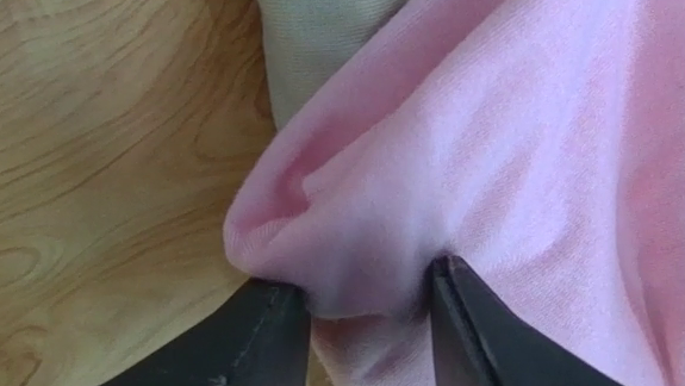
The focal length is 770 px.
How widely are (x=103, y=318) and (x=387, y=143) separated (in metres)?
0.064

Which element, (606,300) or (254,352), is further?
(606,300)

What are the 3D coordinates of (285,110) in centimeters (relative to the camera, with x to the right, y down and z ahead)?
(-1.1, -1.6, 14.9)

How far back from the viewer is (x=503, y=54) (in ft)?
0.434

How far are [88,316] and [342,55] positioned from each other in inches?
2.63

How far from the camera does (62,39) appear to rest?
13.2 cm

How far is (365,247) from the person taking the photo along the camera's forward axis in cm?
12.9

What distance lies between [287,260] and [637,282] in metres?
0.089

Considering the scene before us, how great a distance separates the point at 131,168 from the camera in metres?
0.143

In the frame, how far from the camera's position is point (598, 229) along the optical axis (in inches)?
6.42

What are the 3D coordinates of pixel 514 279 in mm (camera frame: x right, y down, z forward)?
(34, 17, 153)

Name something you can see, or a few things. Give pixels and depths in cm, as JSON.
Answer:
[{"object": "pink t-shirt", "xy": [620, 112], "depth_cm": 16.3}]

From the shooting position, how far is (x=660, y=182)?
16.5 centimetres

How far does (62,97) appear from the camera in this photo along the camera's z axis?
133 millimetres

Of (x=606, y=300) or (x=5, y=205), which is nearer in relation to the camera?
(x=5, y=205)

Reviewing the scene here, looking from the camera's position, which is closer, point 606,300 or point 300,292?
point 300,292

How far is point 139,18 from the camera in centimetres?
14.0

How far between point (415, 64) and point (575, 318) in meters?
0.066
